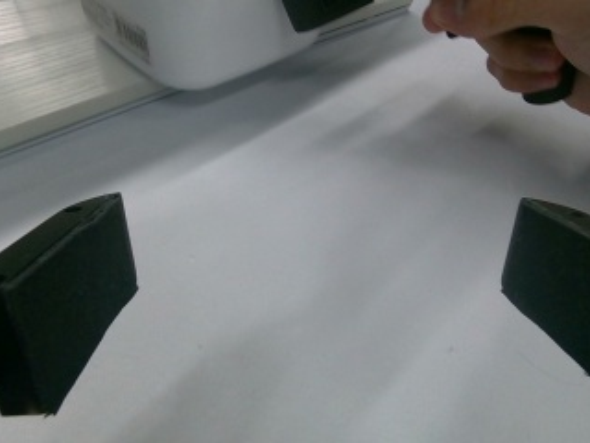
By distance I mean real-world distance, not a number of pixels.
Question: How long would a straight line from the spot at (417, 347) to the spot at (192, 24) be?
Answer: 16.5 cm.

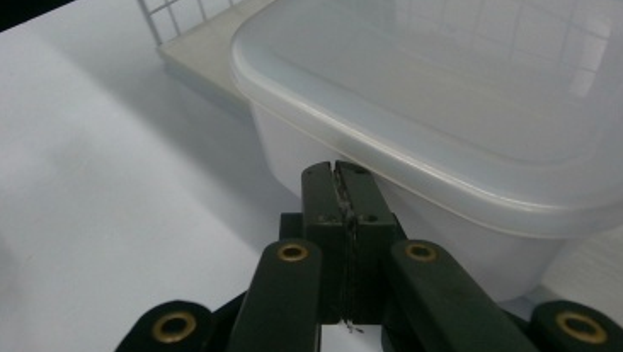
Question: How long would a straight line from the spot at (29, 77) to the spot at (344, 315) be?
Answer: 30.3 cm.

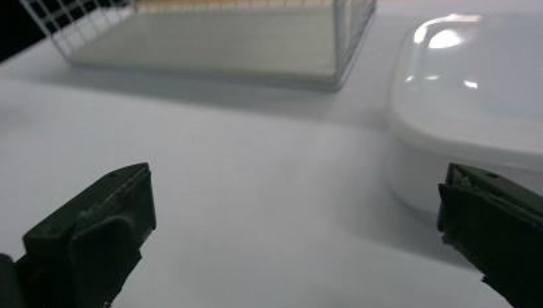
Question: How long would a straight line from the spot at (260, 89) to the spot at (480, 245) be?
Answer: 24.4 cm.

